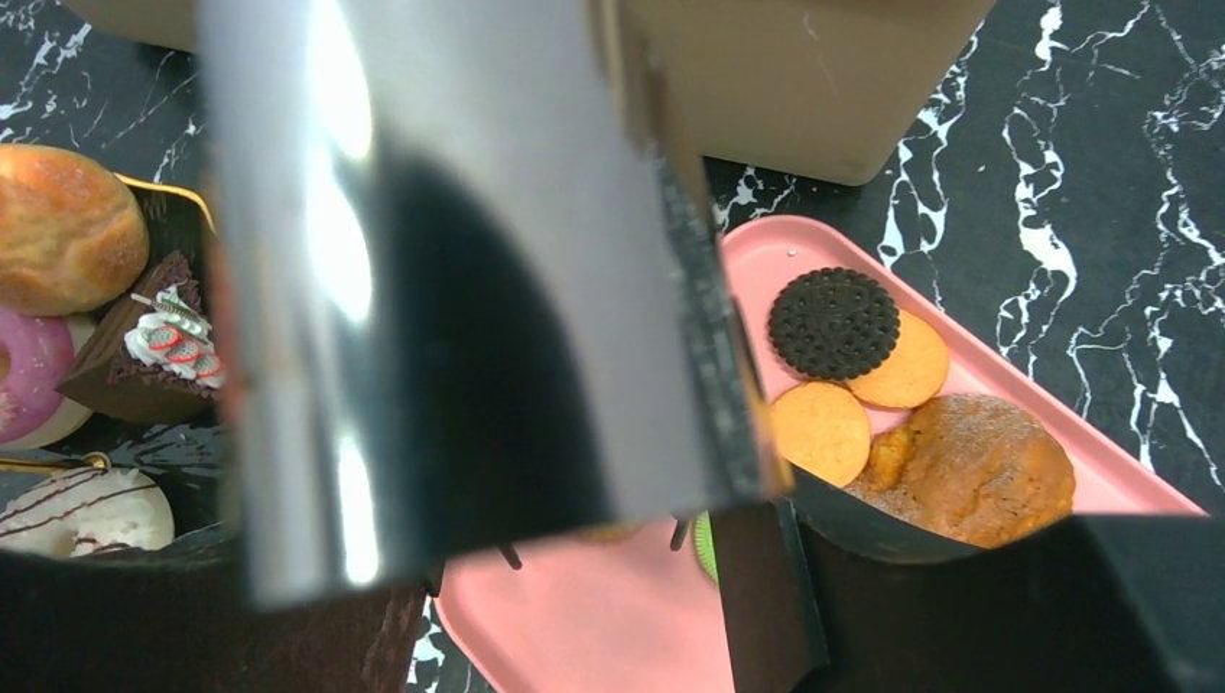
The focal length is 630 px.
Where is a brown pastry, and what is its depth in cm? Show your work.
Location: (74, 237)
Edge pixels: (74, 153), (74, 312)
Size in pixels = 312 - 153 = 159 px
True size: about 6.3 cm
Distance from the camera = focal length * true size / size in pixels = 630 * 6.3 / 159 = 25.0 cm
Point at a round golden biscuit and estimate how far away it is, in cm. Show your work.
Location: (818, 415)
Edge pixels: (775, 403), (868, 453)
Size in pixels = sqrt((868 - 775)^2 + (453 - 403)^2) = 106 px
True size: about 3.9 cm
Distance from the camera = focal length * true size / size in pixels = 630 * 3.9 / 106 = 23.2 cm
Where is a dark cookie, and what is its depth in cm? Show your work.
Location: (835, 324)
Edge pixels: (769, 324), (899, 324)
Size in pixels = 899 - 769 = 130 px
True size: about 4.9 cm
Distance from the camera = focal length * true size / size in pixels = 630 * 4.9 / 130 = 23.7 cm
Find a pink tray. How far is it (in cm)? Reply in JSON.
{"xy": [597, 621], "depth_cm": 23.9}
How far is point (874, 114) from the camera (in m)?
0.213
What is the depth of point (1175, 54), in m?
0.275
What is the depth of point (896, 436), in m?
0.236
